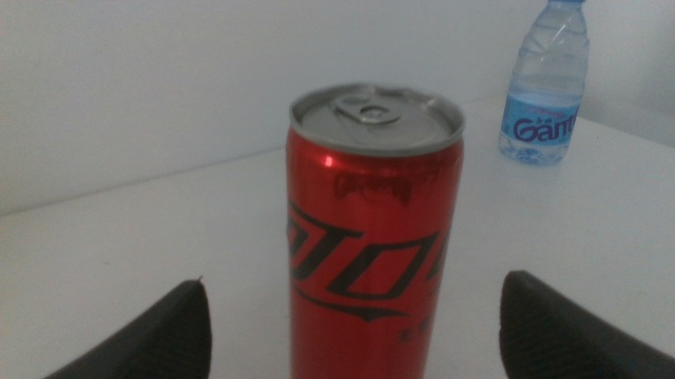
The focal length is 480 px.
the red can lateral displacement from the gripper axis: Right 0.006 m
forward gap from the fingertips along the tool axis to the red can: 0.045 m
